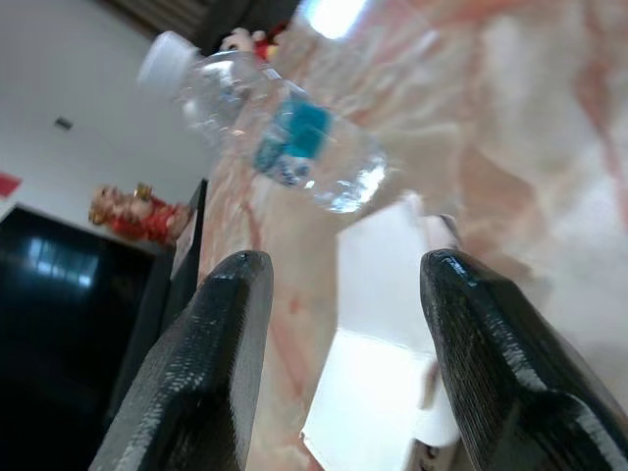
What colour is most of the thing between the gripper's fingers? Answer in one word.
White
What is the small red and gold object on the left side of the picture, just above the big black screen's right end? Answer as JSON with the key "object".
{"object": "figurine"}
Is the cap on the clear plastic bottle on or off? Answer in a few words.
The cap is on
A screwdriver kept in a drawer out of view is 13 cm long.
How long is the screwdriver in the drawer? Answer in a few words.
13 cm
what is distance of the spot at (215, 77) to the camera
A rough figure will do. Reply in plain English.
In this image, the depth of the spot at (215, 77) is roughly 200 mm.
